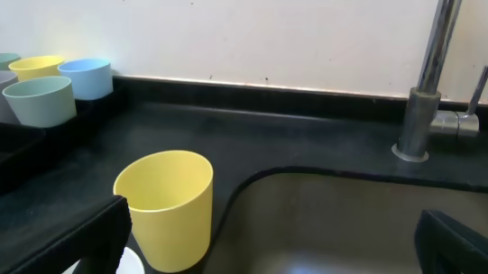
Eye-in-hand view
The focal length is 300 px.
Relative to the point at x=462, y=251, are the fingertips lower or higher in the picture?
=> higher
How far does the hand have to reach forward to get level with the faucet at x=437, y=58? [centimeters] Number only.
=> 26.1
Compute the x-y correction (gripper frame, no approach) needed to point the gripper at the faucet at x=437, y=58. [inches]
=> right 7.2 / down 1.0
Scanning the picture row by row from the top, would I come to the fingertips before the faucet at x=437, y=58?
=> no
